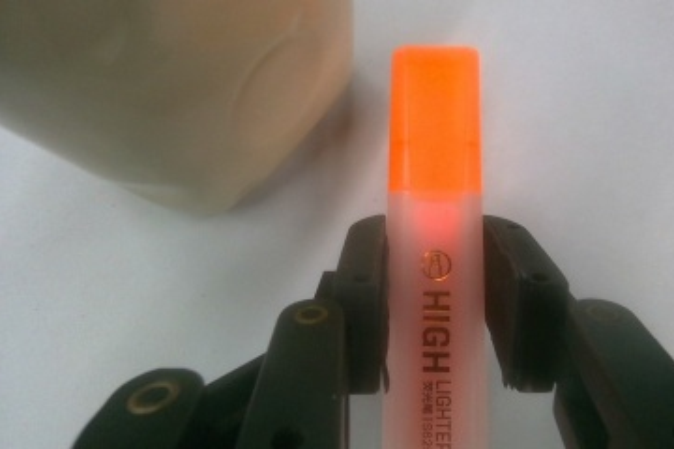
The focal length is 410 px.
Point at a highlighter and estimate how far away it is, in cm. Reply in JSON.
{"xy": [435, 232], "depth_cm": 8.1}
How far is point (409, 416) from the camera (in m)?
0.077
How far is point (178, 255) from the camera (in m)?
0.128
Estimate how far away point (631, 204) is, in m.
0.144
